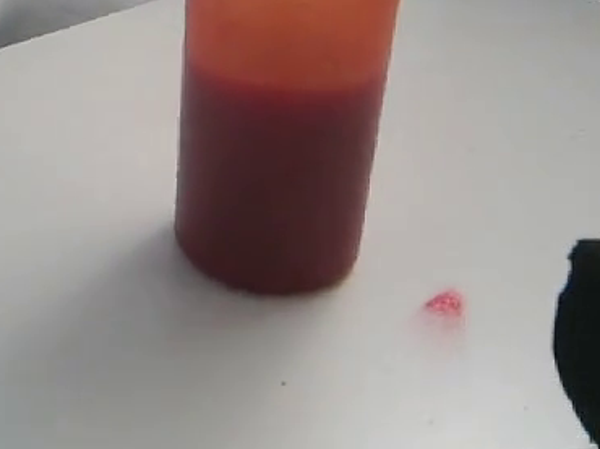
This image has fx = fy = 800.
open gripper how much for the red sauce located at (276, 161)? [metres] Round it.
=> approx. 0.06m
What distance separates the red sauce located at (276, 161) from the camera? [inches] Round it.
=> approx. 10in
